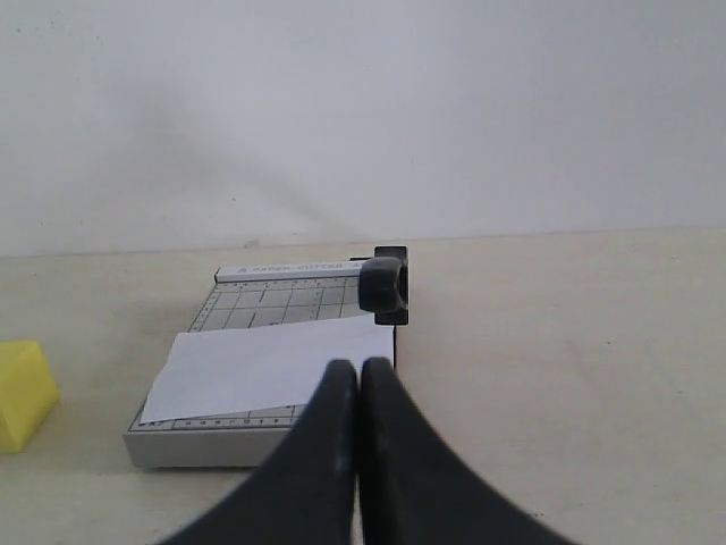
I want to know how far the spot at pixel (180, 173) is from the camera. [inches] No need to be exact. Say it as you would aloud. twenty-seven inches
What depth does the camera see the spot at pixel (579, 470) at (inches)? No need to be exact. Say it as you would aloud. fourteen inches
distance from camera to the spot at pixel (508, 496) (inches)? No need to be exact. Say it as you would aloud. fourteen inches
From where this photo was taken, how far away is the spot at pixel (466, 318) (inches)? No need to be exact. Say it as you would aloud. twenty-one inches
Which is further into the scene, the spot at pixel (302, 526) or the spot at pixel (117, 432)? the spot at pixel (117, 432)
Depth estimate for the spot at pixel (153, 355), please. [inches] No need to be exact. Say it as you would aloud. twenty-one inches
